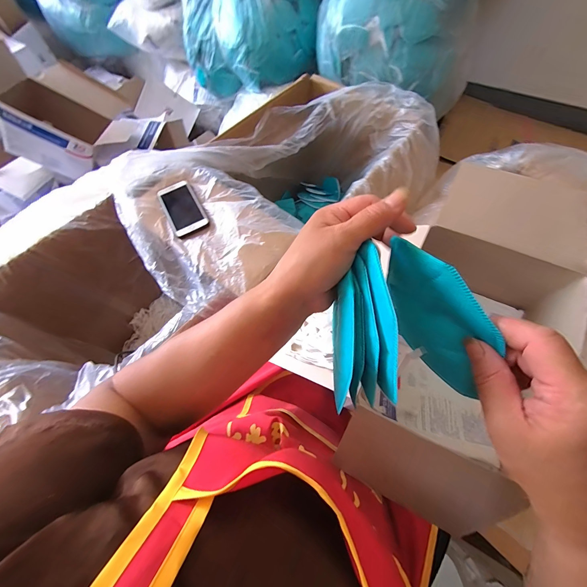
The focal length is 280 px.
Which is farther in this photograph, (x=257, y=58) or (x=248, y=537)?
(x=257, y=58)

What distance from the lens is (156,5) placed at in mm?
1250

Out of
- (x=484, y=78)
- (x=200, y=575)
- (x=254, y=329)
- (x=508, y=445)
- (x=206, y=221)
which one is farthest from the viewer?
(x=484, y=78)

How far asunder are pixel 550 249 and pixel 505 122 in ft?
5.132

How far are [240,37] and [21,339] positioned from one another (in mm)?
1274

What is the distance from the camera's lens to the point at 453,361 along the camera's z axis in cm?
23.5

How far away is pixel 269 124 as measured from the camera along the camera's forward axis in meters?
0.857

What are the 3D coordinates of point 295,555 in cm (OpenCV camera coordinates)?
(0.1, 17.5, 18.7)

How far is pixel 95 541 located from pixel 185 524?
44mm

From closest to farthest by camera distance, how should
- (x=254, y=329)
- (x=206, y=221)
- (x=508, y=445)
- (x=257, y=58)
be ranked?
1. (x=508, y=445)
2. (x=254, y=329)
3. (x=206, y=221)
4. (x=257, y=58)

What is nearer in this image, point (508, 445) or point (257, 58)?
point (508, 445)

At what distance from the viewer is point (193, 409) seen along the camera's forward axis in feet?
0.910

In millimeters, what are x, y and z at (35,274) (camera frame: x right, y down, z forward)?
(-607, -44, 660)

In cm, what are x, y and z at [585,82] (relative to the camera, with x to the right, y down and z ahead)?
(135.2, -97.5, 129.5)

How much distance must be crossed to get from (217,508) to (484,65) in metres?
1.906

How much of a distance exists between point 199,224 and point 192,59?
1090mm

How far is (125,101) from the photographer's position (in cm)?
143.0

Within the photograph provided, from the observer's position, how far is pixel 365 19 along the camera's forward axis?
911 mm

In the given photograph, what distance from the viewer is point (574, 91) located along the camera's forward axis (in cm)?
132.4

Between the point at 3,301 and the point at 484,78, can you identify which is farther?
the point at 484,78

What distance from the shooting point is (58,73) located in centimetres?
108.7

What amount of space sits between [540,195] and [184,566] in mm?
512

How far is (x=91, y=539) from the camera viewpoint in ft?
0.469
